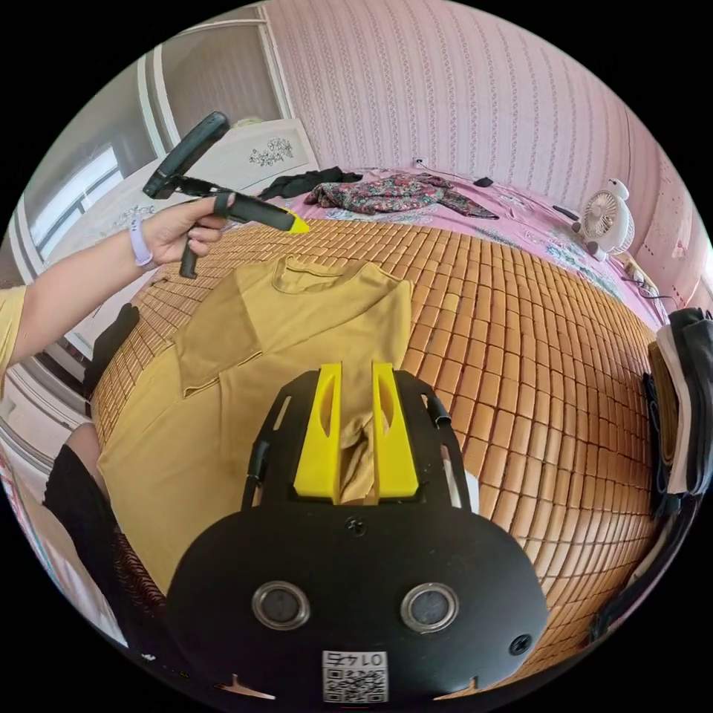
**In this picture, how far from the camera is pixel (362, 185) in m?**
0.534 metres

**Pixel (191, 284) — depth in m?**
0.431 metres

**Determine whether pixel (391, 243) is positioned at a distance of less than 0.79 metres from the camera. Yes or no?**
yes

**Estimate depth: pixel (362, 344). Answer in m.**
0.246 metres

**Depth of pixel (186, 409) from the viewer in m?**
0.226 metres

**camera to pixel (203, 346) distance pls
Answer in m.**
0.288 metres

